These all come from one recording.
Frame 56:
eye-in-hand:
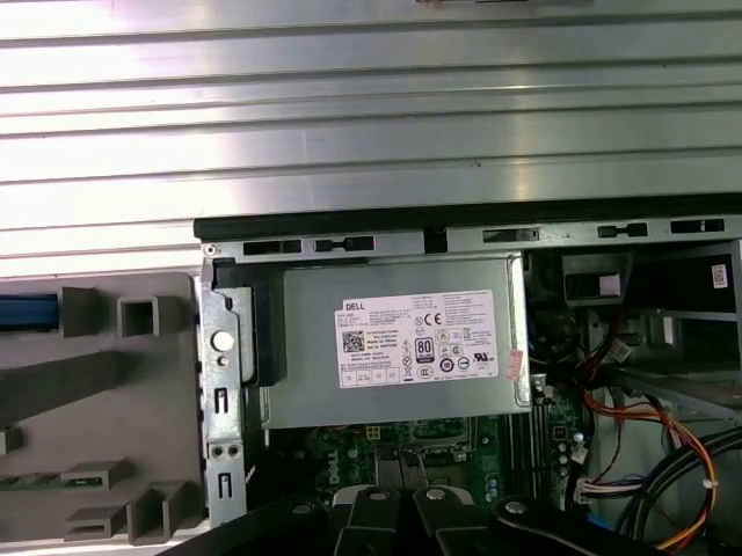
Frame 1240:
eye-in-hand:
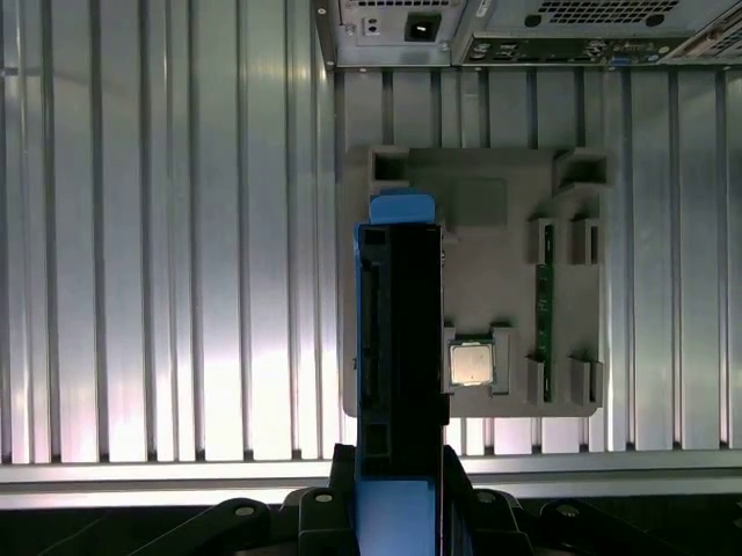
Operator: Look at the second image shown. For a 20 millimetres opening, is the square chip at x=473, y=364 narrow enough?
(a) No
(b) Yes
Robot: a
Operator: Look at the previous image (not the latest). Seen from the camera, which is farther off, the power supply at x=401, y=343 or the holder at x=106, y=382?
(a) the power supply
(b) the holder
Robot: b
